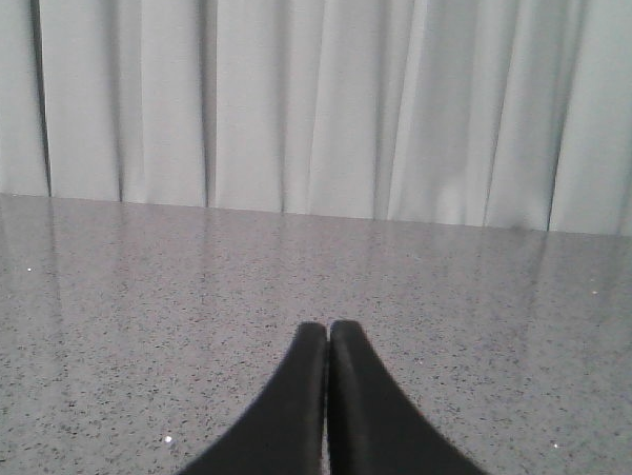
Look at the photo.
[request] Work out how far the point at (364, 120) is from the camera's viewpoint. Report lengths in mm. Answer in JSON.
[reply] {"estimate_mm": 745}
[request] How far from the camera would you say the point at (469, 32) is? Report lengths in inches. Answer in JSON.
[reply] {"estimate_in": 28.2}
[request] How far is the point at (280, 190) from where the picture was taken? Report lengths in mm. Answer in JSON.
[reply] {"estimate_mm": 782}
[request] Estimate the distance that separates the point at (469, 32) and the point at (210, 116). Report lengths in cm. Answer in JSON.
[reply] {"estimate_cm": 38.3}
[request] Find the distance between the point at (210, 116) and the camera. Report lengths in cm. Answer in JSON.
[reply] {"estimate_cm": 75.8}
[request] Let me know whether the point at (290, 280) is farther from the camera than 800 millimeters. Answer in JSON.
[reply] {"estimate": false}
